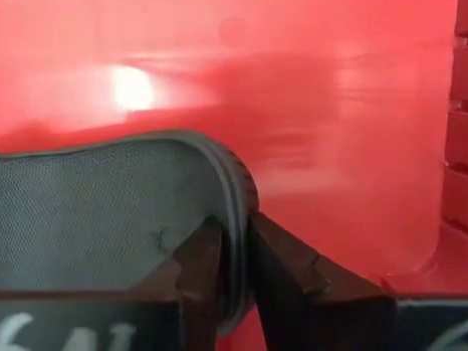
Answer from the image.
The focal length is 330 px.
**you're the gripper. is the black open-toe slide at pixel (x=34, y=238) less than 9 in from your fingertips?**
Yes

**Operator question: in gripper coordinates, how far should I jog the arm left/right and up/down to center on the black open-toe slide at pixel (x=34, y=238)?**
Left 3.9 in and down 1.3 in

